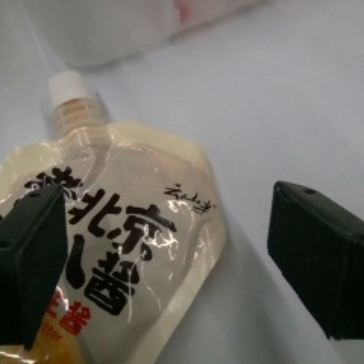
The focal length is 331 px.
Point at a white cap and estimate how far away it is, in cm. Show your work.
Position in the image: (66, 90)
Edges: (49, 92), (84, 81)
Span in the image = sqrt((84 - 49)^2 + (92 - 81)^2) = 37 px
Physical span ≈ 1.5 cm
Distance from the camera = focal length * physical span / span in the image = 331 * 1.5 / 37 = 13.4 cm
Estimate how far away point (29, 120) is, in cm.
15.6
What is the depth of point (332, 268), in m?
0.067
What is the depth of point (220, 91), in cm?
15.0
